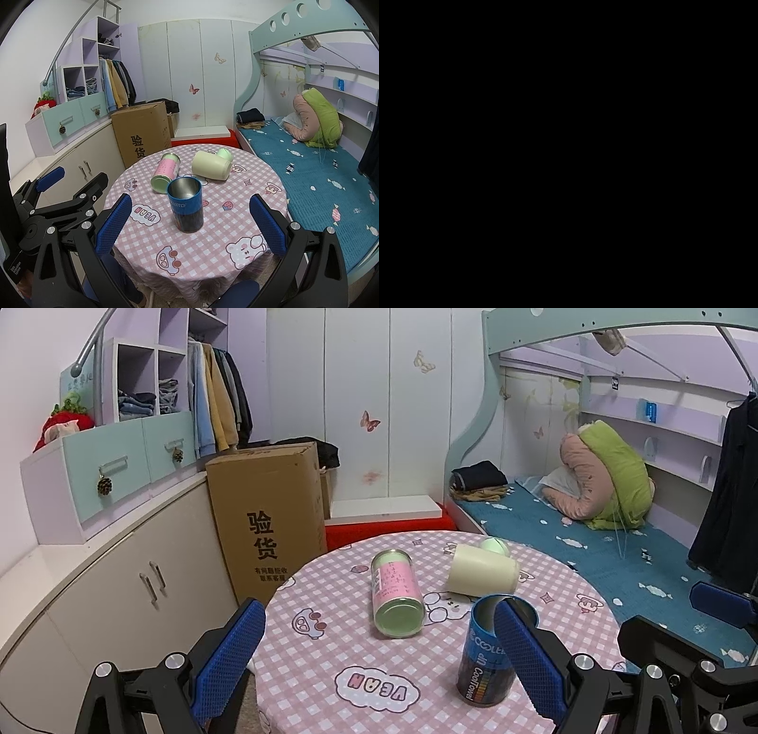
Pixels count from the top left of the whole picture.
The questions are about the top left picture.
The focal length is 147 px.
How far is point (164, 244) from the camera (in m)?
0.264
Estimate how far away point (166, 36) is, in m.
1.321
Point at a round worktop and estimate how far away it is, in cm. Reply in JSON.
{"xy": [249, 189], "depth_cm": 38.5}
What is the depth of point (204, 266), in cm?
21.3
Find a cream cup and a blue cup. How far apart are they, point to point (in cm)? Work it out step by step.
Cream cup: pixel (212, 166), depth: about 41.3 cm
Blue cup: pixel (186, 204), depth: about 24.5 cm
Gap across the image: about 8.7 cm
Depth gap = 41.3 - 24.5 = 16.8 cm
Straight-line distance = sqrt(gap across the image^2 + depth gap^2) = sqrt(8.7^2 + 16.8^2) = 18.9 cm
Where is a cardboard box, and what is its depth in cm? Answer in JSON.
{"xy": [141, 132], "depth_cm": 117.4}
